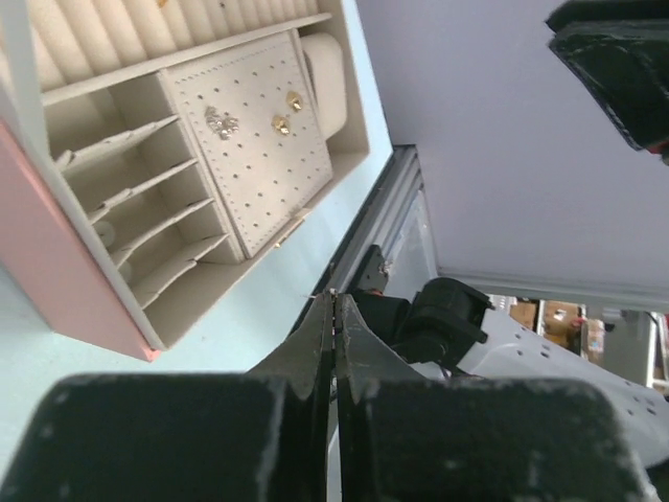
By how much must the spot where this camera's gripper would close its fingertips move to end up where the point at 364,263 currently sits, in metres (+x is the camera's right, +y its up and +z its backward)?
(0.035, 0.007, -0.368)

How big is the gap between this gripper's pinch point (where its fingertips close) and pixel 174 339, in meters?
0.074

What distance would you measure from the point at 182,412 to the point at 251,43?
22.7 cm

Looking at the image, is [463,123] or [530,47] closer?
[530,47]

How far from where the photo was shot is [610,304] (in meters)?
0.708

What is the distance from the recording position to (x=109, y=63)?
15.8 centimetres

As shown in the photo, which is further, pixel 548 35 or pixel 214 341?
pixel 548 35

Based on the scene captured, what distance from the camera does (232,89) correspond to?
0.206 meters

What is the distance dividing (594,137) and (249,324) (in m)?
0.515

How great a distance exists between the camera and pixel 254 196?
22.0cm

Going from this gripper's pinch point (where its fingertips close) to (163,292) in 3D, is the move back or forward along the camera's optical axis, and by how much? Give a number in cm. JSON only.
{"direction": "forward", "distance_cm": 4.6}

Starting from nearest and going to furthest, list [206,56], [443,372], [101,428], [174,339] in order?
[101,428] < [174,339] < [206,56] < [443,372]

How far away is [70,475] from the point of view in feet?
0.098

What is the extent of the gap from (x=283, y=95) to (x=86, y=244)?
0.145 m

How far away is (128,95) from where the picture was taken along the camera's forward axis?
17.8cm

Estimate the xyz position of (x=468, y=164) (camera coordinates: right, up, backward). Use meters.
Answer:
(0.210, 0.144, -0.654)

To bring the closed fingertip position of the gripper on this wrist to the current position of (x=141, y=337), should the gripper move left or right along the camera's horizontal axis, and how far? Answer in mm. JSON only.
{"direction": "left", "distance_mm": 79}

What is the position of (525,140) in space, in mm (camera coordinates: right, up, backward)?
(271, 165, -589)

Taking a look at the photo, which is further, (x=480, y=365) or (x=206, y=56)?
(x=480, y=365)

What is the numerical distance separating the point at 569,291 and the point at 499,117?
0.352m

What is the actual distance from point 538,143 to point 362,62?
0.283 m

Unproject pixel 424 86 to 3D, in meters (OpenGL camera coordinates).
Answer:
(0.126, 0.244, -0.590)

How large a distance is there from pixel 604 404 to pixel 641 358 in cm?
105.1

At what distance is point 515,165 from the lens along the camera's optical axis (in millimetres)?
621

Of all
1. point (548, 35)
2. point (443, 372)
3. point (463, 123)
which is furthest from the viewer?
point (463, 123)

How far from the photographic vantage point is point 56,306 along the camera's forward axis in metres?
0.185

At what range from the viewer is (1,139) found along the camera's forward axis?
0.126 metres
